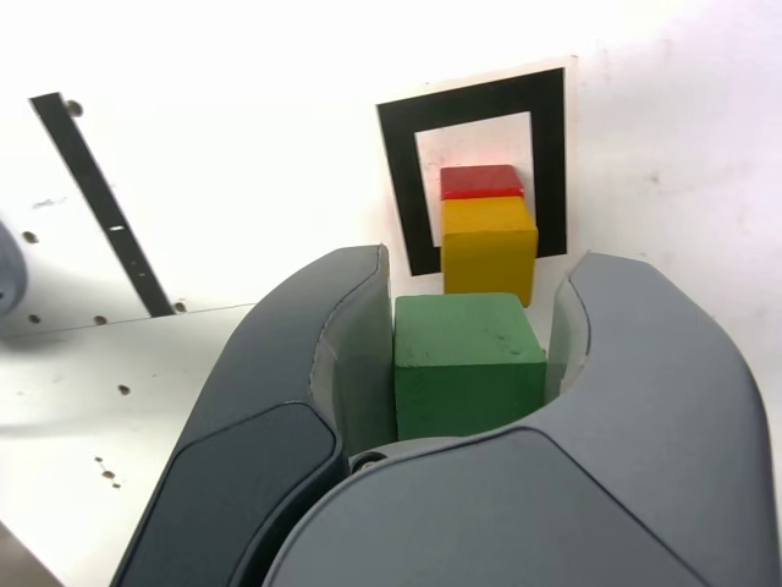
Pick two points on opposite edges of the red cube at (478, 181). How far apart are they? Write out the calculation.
Actual size ≈ 4.2 cm
Edge pixels: (439, 183), (521, 179)
Size in the image = √((521 - 439)² + (183 - 179)²) = 82 px
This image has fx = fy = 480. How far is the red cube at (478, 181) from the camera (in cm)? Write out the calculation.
Distance from the camera = focal length × actual size / size in the image = 480 × 4.2 / 82 = 24.6 cm
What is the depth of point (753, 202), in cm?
26.8
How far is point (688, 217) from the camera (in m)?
0.275
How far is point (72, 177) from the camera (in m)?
0.287
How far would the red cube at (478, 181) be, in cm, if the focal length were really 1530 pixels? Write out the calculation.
Distance from the camera = focal length × actual size / size in the image = 1530 × 4.2 / 82 = 78.4 cm
